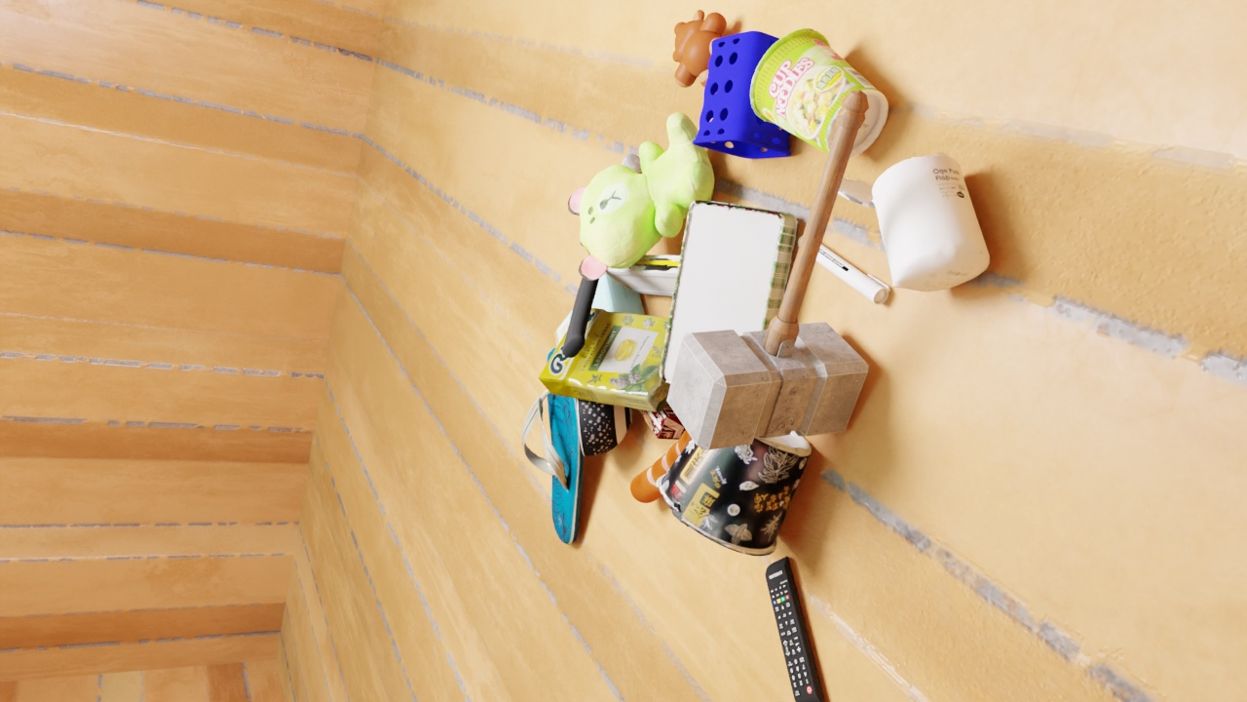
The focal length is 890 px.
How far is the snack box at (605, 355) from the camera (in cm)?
110.0
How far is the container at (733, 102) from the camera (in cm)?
96.3
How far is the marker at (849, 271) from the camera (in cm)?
87.0
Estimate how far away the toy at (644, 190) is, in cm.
108.7
